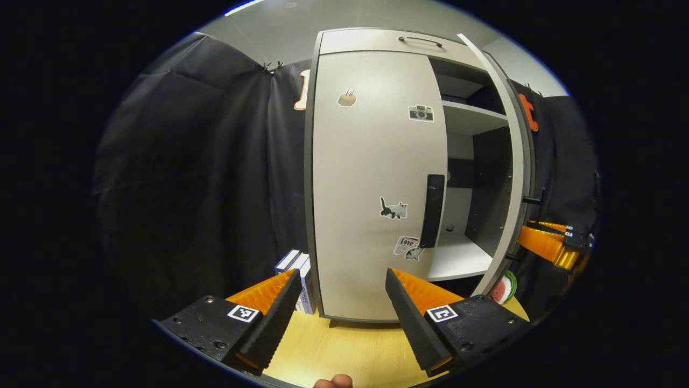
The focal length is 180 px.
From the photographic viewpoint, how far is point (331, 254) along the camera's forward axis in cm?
35.6

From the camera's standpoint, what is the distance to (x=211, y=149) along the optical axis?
1.516 feet

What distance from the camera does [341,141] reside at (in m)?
0.306

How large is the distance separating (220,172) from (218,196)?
10.6cm

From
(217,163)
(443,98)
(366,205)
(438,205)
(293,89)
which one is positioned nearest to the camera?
(438,205)

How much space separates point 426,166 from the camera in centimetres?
28.9

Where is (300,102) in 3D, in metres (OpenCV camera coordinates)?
(-0.235, -0.561, 0.754)

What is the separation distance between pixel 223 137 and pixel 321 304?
75.0 centimetres

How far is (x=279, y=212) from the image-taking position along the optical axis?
87.2cm

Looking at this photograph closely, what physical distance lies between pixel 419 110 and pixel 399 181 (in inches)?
6.47

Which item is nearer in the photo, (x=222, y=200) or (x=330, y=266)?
(x=330, y=266)

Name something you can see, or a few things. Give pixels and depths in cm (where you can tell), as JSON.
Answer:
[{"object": "shelves", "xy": [474, 116], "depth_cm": 26.6}, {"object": "upright black handle", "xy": [432, 210], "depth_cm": 26.4}, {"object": "yellow wooden table", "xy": [345, 351]}, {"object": "pale grey shoe cabinet", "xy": [377, 41]}]

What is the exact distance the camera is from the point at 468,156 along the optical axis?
1.506 feet

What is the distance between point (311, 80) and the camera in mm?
288

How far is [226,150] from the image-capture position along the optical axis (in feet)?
1.791

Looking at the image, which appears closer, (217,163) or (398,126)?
(398,126)

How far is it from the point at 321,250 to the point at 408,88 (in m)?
0.432

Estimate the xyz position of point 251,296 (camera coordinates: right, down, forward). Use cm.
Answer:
(-6.2, 7.5, 8.4)
